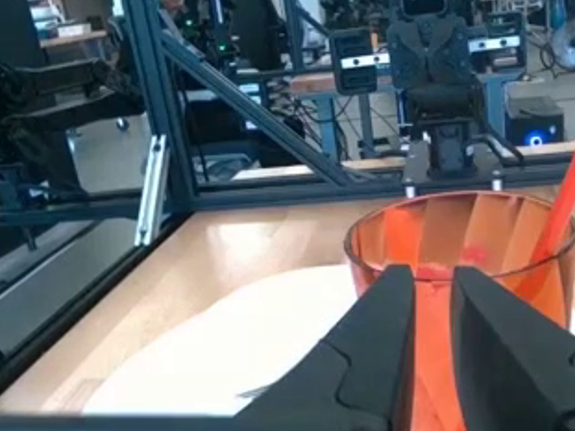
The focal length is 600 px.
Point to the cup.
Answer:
(431, 356)

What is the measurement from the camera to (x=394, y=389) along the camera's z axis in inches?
2.52

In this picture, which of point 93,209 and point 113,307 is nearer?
point 113,307

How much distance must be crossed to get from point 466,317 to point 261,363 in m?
0.376

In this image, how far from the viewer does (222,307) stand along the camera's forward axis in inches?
21.06

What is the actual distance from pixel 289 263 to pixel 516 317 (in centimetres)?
54.7

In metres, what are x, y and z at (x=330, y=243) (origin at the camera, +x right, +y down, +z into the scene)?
(0.048, 0.030, 0.659)

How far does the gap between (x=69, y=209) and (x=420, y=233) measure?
748 millimetres

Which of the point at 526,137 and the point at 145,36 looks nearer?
the point at 145,36

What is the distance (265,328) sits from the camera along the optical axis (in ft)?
1.632

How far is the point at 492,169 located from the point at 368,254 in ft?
1.797

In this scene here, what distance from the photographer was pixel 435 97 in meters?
0.665

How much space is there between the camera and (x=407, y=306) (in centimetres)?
8.5

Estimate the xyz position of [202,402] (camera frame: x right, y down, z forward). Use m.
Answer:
(-0.056, 0.126, 0.423)

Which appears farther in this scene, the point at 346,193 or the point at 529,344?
the point at 346,193

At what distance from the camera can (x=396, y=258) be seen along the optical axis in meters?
0.237

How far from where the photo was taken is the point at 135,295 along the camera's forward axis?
2.034 feet

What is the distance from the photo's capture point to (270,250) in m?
0.666
